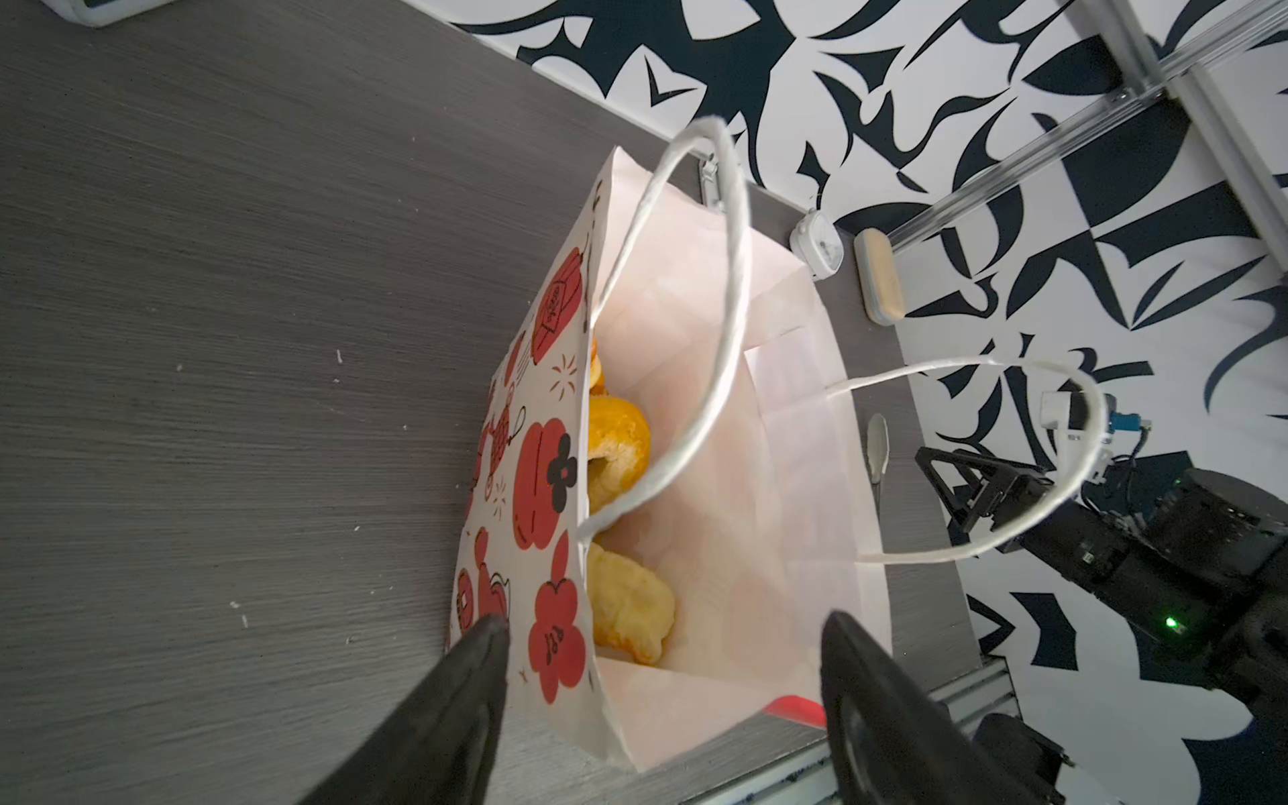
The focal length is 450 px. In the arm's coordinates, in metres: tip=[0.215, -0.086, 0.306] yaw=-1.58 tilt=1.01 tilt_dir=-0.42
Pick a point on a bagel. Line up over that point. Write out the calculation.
Bagel: at (619, 437)
Where the gripper would land: (433, 615)
Error right in the image ≈ 0.084 m
Error up in the image ≈ 0.106 m
Image right, in the arm's axes = (cos(yaw), sin(yaw)) = (cos(-1.58), sin(-1.58)) = (-0.009, -1.000)
Image up, in the arm's axes = (-sin(yaw), cos(yaw)) = (1.000, -0.009)
Move = error right × image right + error up × image up = 0.084 × (-0.009, -1.000) + 0.106 × (1.000, -0.009) = (0.105, -0.085) m
New position = tip + move = (0.215, -0.086) + (0.105, -0.085) = (0.320, -0.171) m
Distance to move = √(0.105² + (-0.085)²) = 0.135 m
Already lined up (within 0.02 m)? 0.135 ≥ 0.02, so no
